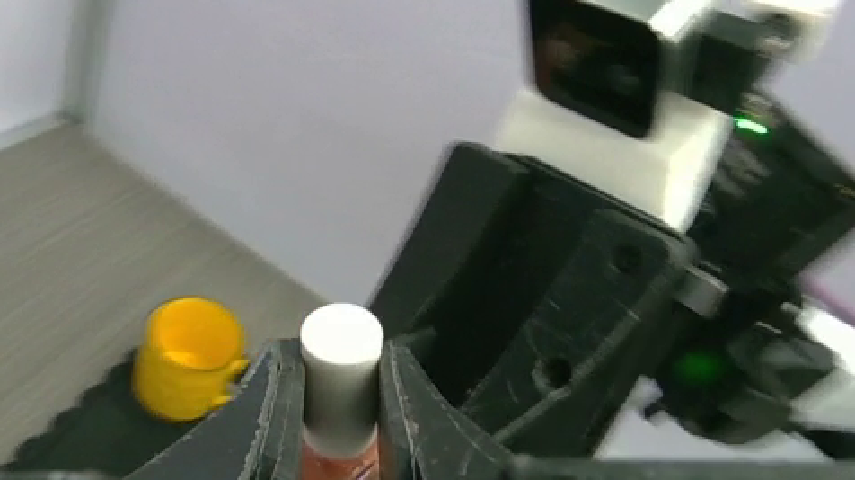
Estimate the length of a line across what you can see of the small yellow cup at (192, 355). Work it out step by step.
Physical size ≈ 11.7 cm
Edge pixels: (172, 419), (211, 300)
Size in pixels = √((211 - 172)² + (419 - 300)²) = 125 px
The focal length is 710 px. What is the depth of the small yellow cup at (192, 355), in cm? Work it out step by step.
Distance = focal length · physical size / size in pixels = 710 · 11.7 / 125 = 66.5 cm
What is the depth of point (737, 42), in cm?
16.5
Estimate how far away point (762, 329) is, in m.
0.262
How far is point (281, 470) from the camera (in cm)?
8.6
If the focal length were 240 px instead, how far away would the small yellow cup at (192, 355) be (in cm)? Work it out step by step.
Distance = focal length · physical size / size in pixels = 240 · 11.7 / 125 = 22.5 cm
